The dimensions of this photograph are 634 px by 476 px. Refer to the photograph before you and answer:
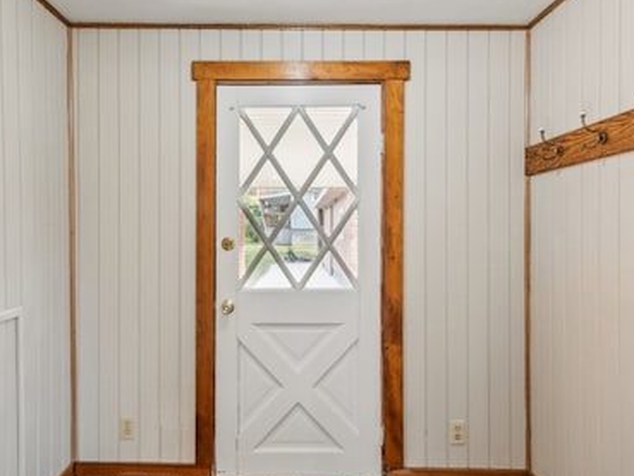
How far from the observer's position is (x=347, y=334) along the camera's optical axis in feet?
8.51

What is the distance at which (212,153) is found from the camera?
247 cm

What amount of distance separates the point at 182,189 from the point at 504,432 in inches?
81.7

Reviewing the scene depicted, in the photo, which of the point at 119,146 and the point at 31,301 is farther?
the point at 119,146

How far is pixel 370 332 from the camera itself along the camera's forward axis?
2.60m

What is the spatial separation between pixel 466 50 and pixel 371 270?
1.24 meters

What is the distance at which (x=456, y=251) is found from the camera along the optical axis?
2593mm

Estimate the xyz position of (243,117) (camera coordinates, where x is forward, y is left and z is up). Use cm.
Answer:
(252, 40, 64)

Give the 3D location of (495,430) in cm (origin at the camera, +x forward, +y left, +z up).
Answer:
(264, -90, -98)

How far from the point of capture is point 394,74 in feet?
8.28

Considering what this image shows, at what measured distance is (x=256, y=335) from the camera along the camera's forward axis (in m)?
2.56

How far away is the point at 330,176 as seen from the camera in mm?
2562

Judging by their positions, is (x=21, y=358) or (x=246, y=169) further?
(x=246, y=169)

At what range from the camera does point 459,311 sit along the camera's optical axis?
8.55 ft

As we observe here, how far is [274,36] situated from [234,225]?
3.30ft

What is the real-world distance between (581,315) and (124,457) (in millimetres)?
2284

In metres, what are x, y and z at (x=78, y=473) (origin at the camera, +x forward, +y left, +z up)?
(2.48, 1.25, -1.22)

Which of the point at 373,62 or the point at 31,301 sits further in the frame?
the point at 373,62

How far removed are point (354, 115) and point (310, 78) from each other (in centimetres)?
30

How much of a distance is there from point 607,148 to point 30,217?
2.36 m

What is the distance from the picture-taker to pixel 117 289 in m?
2.48
